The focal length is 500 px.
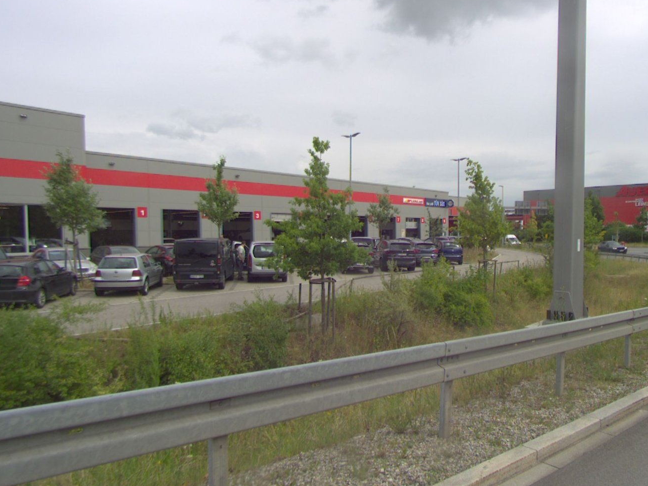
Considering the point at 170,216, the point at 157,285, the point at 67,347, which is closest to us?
the point at 67,347

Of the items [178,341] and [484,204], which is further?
[484,204]

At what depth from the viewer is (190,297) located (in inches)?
701

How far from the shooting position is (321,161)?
14.8m

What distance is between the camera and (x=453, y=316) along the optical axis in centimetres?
1813

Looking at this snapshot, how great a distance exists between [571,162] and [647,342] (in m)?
3.34

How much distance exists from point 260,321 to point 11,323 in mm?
6122

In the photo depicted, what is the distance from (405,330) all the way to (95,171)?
26.5 m

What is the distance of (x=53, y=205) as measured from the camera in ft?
66.9

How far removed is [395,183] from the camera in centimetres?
5656

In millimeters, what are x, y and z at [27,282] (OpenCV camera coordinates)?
(-8590, 1116, 15177)

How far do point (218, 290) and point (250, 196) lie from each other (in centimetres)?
2408

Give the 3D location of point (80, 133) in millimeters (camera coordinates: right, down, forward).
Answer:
(-15205, -6575, 32761)

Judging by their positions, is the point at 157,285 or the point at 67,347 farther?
the point at 157,285

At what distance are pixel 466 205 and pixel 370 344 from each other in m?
9.02

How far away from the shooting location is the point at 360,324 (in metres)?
16.3

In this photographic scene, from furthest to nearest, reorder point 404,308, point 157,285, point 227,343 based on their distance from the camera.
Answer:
point 157,285, point 404,308, point 227,343

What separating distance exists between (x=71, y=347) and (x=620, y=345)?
10.4 m

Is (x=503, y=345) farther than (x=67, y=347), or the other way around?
(x=503, y=345)

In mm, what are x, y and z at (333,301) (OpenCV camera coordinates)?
(360, 1898, 16759)

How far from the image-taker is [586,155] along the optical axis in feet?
28.0

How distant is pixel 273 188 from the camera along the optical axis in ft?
146

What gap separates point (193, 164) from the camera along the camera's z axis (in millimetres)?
39216
